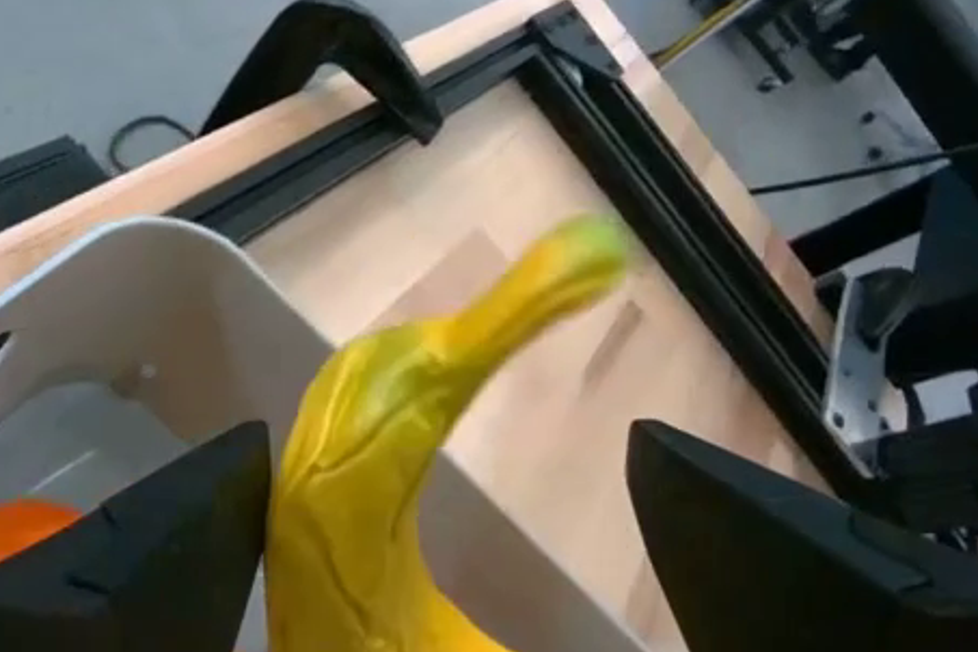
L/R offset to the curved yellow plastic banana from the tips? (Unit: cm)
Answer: left: 1.2 cm
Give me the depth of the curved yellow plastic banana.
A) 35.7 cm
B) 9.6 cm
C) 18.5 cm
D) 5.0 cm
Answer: B
